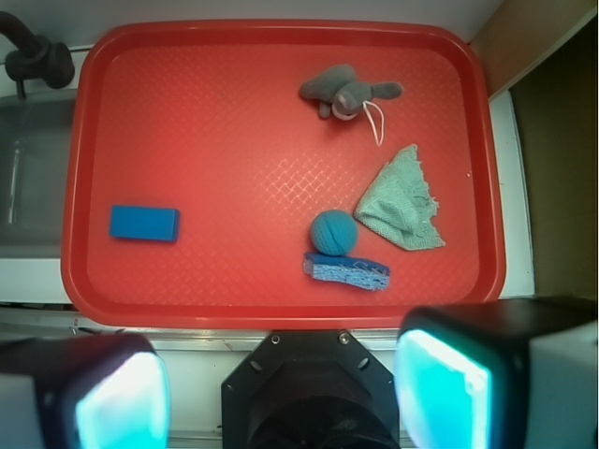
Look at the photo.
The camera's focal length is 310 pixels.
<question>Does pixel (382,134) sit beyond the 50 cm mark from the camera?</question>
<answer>No.</answer>
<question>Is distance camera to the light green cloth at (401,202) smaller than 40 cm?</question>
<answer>Yes.</answer>
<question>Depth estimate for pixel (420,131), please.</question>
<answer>29.6 cm.</answer>
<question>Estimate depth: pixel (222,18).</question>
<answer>29.8 cm.</answer>
